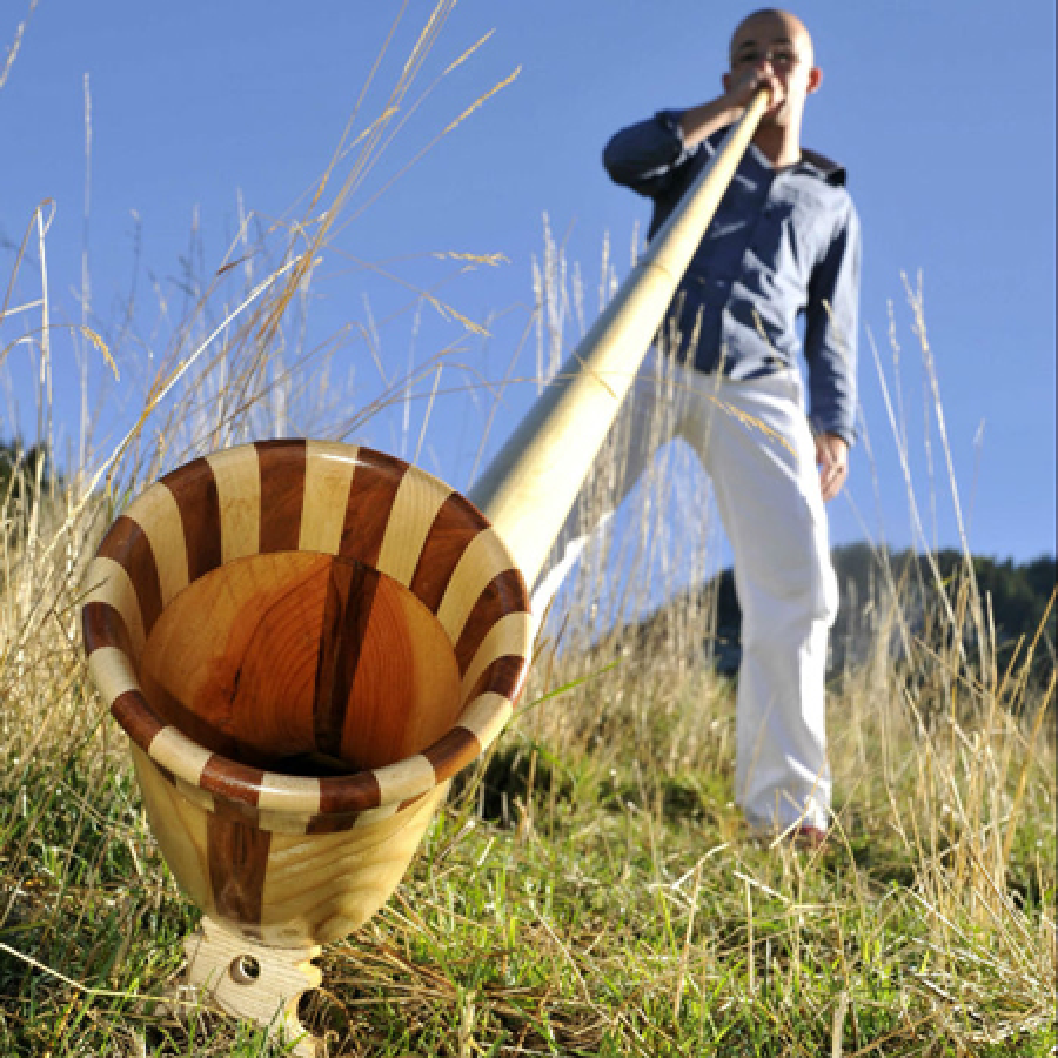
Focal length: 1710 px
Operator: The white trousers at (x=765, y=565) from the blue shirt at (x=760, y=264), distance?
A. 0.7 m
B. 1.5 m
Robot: A
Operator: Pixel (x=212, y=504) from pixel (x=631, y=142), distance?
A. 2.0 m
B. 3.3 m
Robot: A
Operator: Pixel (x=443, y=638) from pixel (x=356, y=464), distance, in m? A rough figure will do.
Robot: 0.2 m
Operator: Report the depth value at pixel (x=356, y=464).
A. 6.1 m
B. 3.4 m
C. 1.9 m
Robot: C
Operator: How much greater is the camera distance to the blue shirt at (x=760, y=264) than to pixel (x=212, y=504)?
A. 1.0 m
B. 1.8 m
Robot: B
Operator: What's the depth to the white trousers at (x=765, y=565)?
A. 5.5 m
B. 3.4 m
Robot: B
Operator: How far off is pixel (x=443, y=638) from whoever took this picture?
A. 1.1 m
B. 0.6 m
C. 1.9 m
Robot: C
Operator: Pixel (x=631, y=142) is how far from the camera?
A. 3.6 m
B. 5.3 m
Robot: A
